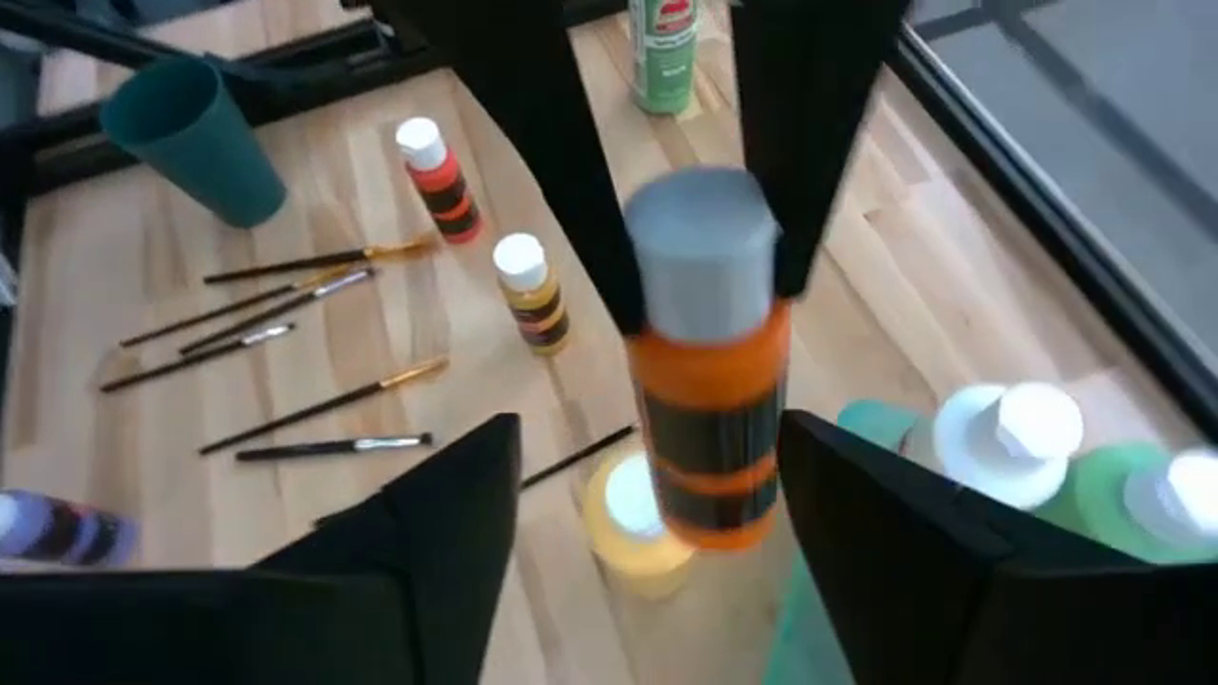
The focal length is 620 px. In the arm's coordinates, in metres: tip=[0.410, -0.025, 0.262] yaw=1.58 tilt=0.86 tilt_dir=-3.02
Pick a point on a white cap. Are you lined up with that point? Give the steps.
White cap: pixel (699, 219)
Going straight down, the gripper lands at: (677, 510)
Offset right in the picture ≈ 0.008 m
Offset up in the picture ≈ 0.032 m
Picture right, in the arm's axes = (cos(yaw), sin(yaw)) = (cos(1.58), sin(1.58)) = (-0.009, 1.000)
Picture up, in the arm's axes = (-sin(yaw), cos(yaw)) = (-1.000, -0.009)
Move = offset right × picture right + offset up × picture up = 0.008 × (-0.009, 1.000) + 0.032 × (-1.000, -0.009) = (-0.032, 0.008) m
Target = tip + move = (0.410, -0.025) + (-0.032, 0.008) = (0.378, -0.017) m
Distance to move = √((-0.032)² + 0.008²) = 0.033 m
Lined up (within 0.02 m)? 0.033 ≥ 0.02, so no
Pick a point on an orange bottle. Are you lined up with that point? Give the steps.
Orange bottle: pixel (708, 354)
Going straight down, the gripper lands at: (677, 510)
Offset right in the picture ≈ 0.009 m
Offset up in the picture ≈ 0.017 m
Picture right, in the arm's axes = (cos(yaw), sin(yaw)) = (cos(1.58), sin(1.58)) = (-0.009, 1.000)
Picture up, in the arm's axes = (-sin(yaw), cos(yaw)) = (-1.000, -0.009)
Move = offset right × picture right + offset up × picture up = 0.009 × (-0.009, 1.000) + 0.017 × (-1.000, -0.009) = (-0.017, 0.009) m
Target = tip + move = (0.410, -0.025) + (-0.017, 0.009) = (0.393, -0.016) m
Distance to move = √((-0.017)² + 0.009²) = 0.019 m
Lined up (within 0.02 m)? 0.019 < 0.02, so yes
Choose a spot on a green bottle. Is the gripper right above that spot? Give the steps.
Green bottle: pixel (667, 96)
Going straight down, the gripper lands at: (677, 510)
Offset right in the picture ≈ 0.004 m
Offset up in the picture ≈ 0.371 m
Picture right, in the arm's axes = (cos(yaw), sin(yaw)) = (cos(1.58), sin(1.58)) = (-0.009, 1.000)
Picture up, in the arm's axes = (-sin(yaw), cos(yaw)) = (-1.000, -0.009)
Move = offset right × picture right + offset up × picture up = 0.004 × (-0.009, 1.000) + 0.371 × (-1.000, -0.009) = (-0.371, 0.001) m
Target = tip + move = (0.410, -0.025) + (-0.371, 0.001) = (0.039, -0.024) m
Distance to move = √((-0.371)² + 0.001²) = 0.371 m
Lined up (within 0.02 m)? 0.371 ≥ 0.02, so no
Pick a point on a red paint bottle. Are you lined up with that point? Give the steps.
Red paint bottle: pixel (432, 164)
Going straight down, the gripper lands at: (677, 510)
Offset right in the picture ≈ -0.148 m
Offset up in the picture ≈ 0.253 m
Picture right, in the arm's axes = (cos(yaw), sin(yaw)) = (cos(1.58), sin(1.58)) = (-0.009, 1.000)
Picture up, in the arm's axes = (-sin(yaw), cos(yaw)) = (-1.000, -0.009)
Move = offset right × picture right + offset up × picture up = -0.148 × (-0.009, 1.000) + 0.253 × (-1.000, -0.009) = (-0.252, -0.150) m
Target = tip + move = (0.410, -0.025) + (-0.252, -0.150) = (0.158, -0.175) m
Distance to move = √((-0.252)² + (-0.150)²) = 0.293 m
Lined up (within 0.02 m)? 0.293 ≥ 0.02, so no
